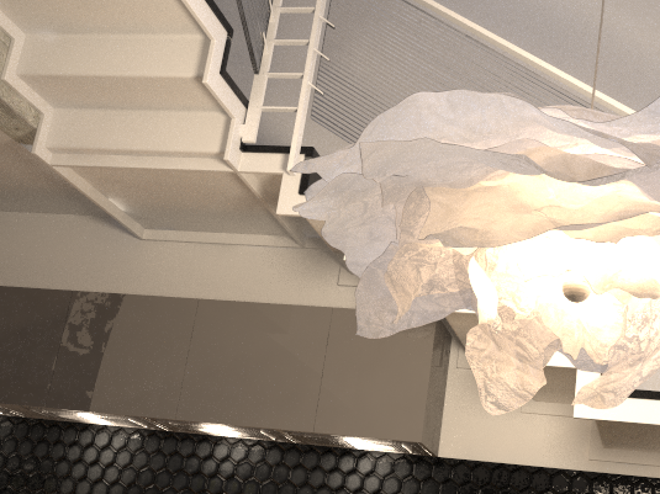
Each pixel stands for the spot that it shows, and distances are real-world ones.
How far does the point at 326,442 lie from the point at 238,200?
3.61 ft

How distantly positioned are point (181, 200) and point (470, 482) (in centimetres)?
174

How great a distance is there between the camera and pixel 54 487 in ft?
16.4

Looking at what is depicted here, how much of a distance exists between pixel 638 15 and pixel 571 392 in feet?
6.22

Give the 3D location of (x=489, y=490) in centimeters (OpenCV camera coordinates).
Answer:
(65, 101, 445)

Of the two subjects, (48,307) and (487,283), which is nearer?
(487,283)

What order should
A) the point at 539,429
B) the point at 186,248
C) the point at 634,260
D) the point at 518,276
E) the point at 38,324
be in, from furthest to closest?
1. the point at 186,248
2. the point at 38,324
3. the point at 539,429
4. the point at 518,276
5. the point at 634,260

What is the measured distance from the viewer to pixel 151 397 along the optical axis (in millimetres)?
4649

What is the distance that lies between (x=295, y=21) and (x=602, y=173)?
13.3 ft

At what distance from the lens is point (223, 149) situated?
14.0 feet

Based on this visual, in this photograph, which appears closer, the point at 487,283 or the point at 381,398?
the point at 487,283

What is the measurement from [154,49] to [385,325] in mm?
2122

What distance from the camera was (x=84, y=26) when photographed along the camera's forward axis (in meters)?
4.19

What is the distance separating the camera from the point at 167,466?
16.0 feet

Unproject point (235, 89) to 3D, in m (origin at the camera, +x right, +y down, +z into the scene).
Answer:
(-0.36, -0.60, 4.18)

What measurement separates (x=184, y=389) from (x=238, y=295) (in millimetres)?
640

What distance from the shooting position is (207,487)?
15.8 feet

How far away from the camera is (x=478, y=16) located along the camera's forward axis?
5.26m

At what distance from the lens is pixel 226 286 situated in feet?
16.8

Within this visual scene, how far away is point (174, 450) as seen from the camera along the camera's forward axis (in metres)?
4.91

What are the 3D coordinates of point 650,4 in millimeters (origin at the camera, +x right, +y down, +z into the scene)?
(1504, -1142, 5028)

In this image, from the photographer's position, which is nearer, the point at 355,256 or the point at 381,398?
the point at 355,256

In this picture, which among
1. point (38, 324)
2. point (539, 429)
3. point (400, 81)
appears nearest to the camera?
point (400, 81)
